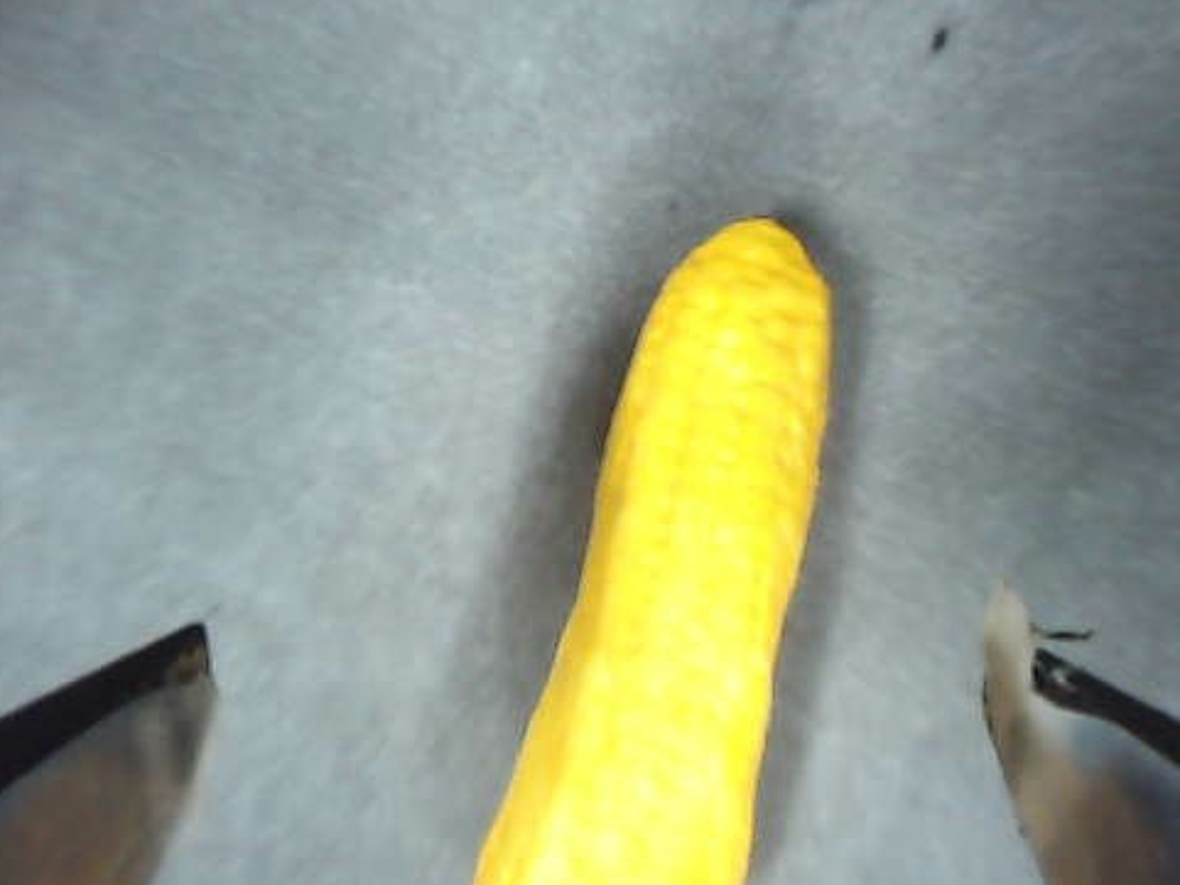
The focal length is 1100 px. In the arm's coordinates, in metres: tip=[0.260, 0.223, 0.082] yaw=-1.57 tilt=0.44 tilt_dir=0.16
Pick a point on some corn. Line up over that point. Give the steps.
Corn: at (690, 641)
Going straight down, the gripper lands at: (624, 627)
Offset right in the image: about 0.010 m
Offset up in the image: about -0.002 m
Image right, in the arm's axes = (cos(yaw), sin(yaw)) = (cos(-1.57), sin(-1.57)) = (0.001, -1.000)
Image up, in the arm's axes = (-sin(yaw), cos(yaw)) = (1.000, 0.001)
Move = offset right * image right + offset up * image up = 0.010 * (0.001, -1.000) + (-0.002) * (1.000, 0.001) = (-0.002, -0.010) m
New position = tip + move = (0.260, 0.223) + (-0.002, -0.010) = (0.258, 0.213) m
Length of the move = sqrt((-0.002)^2 + (-0.010)^2) = 0.010 m
Already lined up (within 0.02 m)? 0.010 < 0.02, so yes
